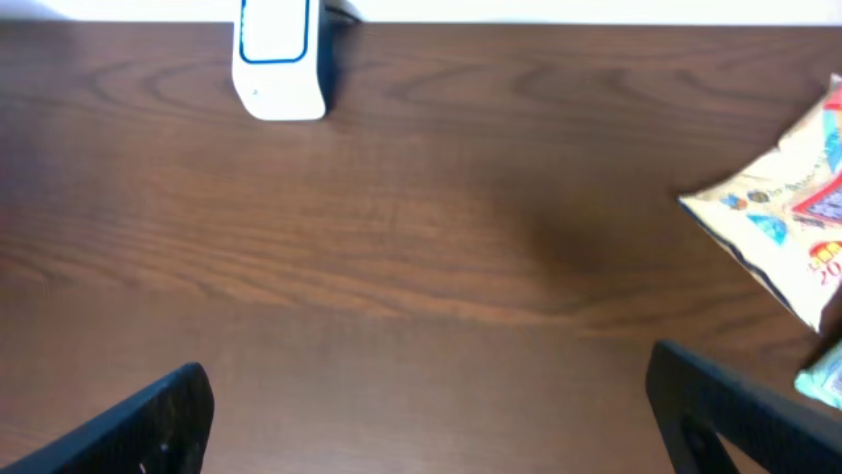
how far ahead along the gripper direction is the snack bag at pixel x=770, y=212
About 24 centimetres

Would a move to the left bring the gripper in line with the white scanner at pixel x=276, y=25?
Yes

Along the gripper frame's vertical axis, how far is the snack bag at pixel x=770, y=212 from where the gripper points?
5 centimetres down

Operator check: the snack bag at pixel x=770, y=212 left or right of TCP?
Right

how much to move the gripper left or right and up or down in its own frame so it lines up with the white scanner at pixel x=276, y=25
14 centimetres left and 9 centimetres up

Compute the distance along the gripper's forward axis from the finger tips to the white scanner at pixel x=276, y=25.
About 39 centimetres

